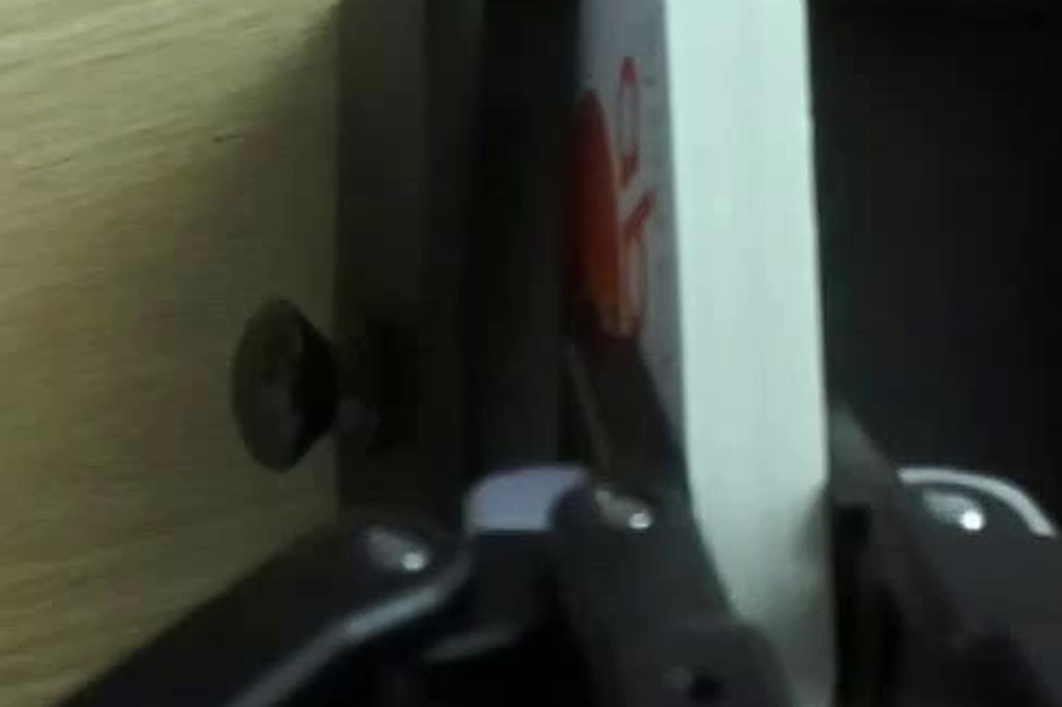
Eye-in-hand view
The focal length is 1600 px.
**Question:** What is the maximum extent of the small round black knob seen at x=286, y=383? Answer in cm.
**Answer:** Estimated 2.3 centimeters.

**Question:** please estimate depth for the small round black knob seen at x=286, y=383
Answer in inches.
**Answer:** I'd say 8.4 inches.

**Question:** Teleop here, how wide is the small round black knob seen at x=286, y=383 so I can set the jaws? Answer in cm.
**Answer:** I'd estimate 1.5 centimeters.

